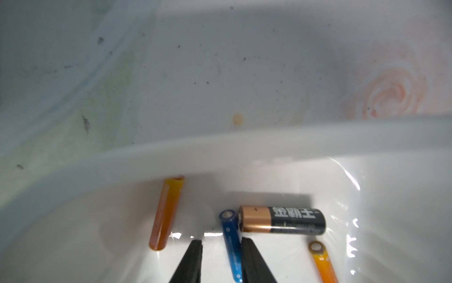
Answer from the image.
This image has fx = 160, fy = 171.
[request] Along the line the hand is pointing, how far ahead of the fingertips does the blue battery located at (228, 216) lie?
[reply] about 5 millimeters
